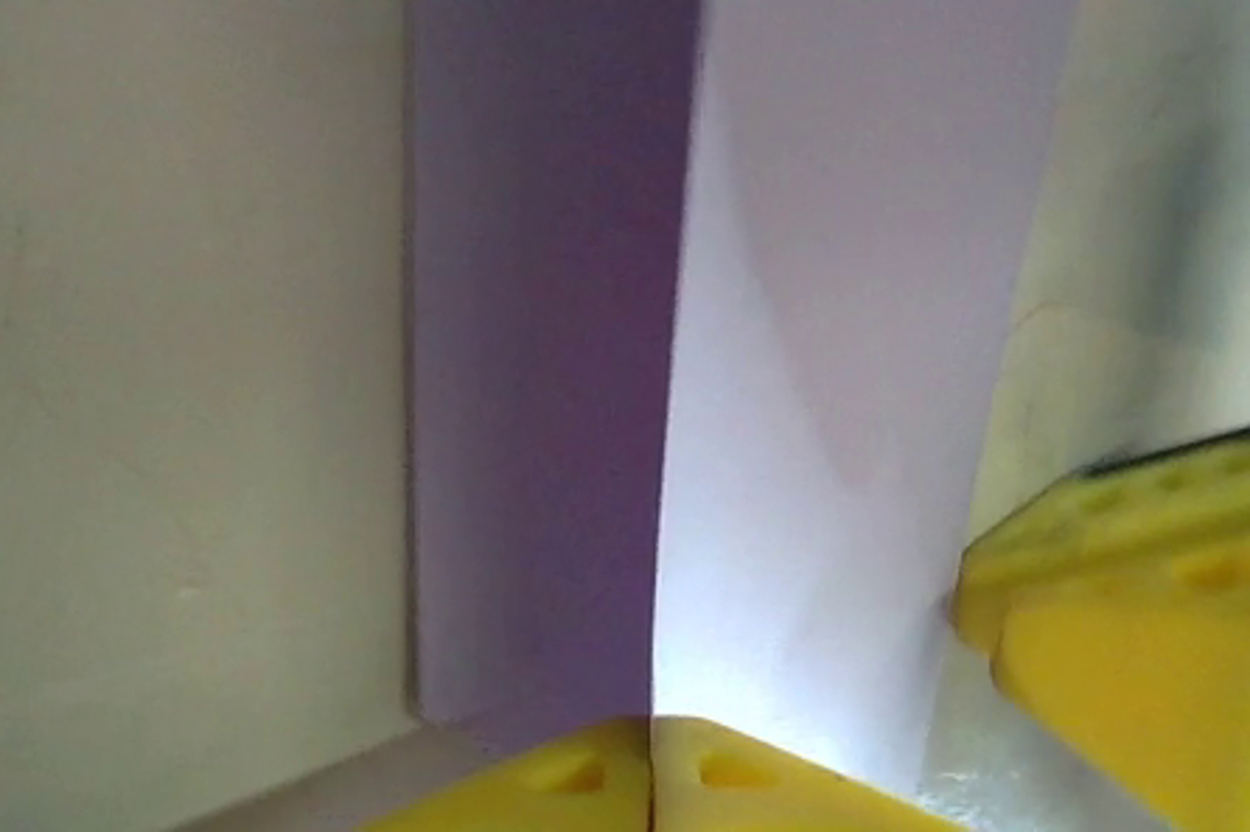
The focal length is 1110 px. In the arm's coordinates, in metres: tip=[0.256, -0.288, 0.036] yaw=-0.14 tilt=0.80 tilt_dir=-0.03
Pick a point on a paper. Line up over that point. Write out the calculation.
Paper: pixel (859, 200)
Going straight down, the gripper lands at: (504, 675)
Gap right in the image ≈ 0.036 m
Gap up in the image ≈ 0.042 m
Image right, in the arm's axes = (cos(yaw), sin(yaw)) = (cos(-0.14), sin(-0.14)) = (0.990, -0.140)
Image up, in the arm's axes = (-sin(yaw), cos(yaw)) = (0.140, 0.990)
Move = gap right * image right + gap up * image up = 0.036 * (0.990, -0.140) + 0.042 * (0.140, 0.990) = (0.042, 0.037) m
Target = tip + move = (0.256, -0.288) + (0.042, 0.037) = (0.298, -0.251) m
Distance to move = sqrt(0.042^2 + 0.037^2) = 0.056 m
Lined up before moving (within 0.02 m)? 0.056 >= 0.02, so no
